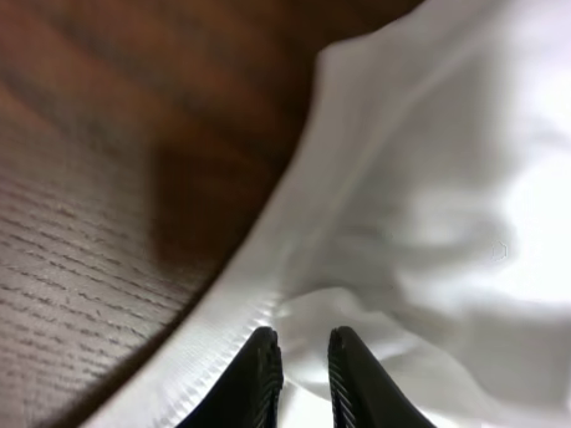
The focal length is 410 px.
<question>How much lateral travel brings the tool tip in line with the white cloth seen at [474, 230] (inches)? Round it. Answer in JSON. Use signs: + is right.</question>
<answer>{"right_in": 2}</answer>
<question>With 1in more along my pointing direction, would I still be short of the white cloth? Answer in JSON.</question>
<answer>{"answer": true}</answer>
